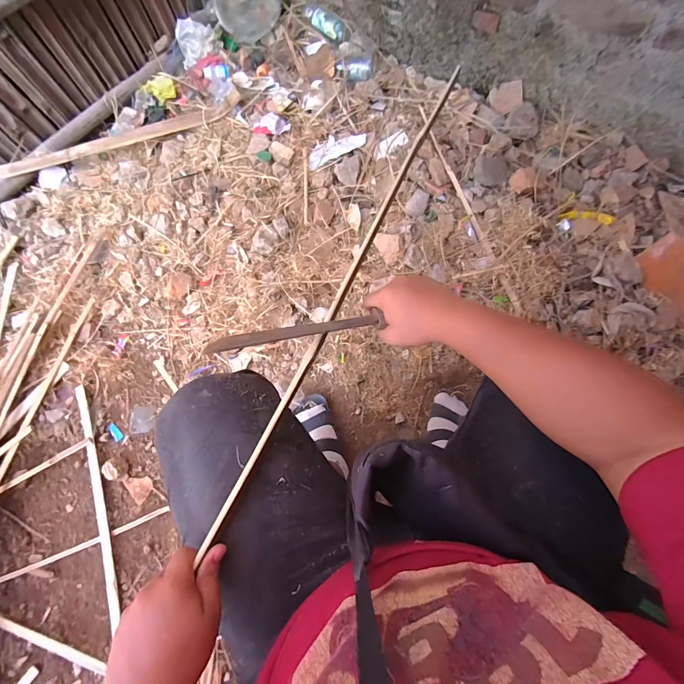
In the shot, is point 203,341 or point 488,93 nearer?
point 203,341

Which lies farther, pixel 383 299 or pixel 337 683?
pixel 383 299

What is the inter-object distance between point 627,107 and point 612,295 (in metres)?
0.551

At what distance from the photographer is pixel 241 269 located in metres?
0.913

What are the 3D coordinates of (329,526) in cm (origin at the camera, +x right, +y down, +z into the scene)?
(-1.5, 22.1, 40.8)

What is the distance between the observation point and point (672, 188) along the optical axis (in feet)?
3.071

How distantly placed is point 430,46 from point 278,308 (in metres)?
0.917

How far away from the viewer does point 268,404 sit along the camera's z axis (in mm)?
444

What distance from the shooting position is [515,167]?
0.967 meters

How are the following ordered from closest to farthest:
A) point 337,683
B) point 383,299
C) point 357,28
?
1. point 337,683
2. point 383,299
3. point 357,28

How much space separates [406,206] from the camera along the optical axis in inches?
36.07

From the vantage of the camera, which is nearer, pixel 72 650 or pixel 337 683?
pixel 337 683

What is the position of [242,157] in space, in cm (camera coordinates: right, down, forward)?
(-29.8, -55.7, 102.5)

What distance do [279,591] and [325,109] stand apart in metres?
1.194

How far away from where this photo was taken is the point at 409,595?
0.286 metres

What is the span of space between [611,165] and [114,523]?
5.089 ft

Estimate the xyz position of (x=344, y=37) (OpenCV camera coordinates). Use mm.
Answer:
(9, -988, 1103)

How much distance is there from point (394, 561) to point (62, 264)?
1.123m

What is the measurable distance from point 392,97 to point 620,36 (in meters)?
0.569

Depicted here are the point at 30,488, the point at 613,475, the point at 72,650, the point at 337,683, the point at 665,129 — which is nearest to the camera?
the point at 337,683

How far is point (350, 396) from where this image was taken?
2.707ft

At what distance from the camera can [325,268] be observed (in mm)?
882

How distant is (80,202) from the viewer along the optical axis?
3.346 feet
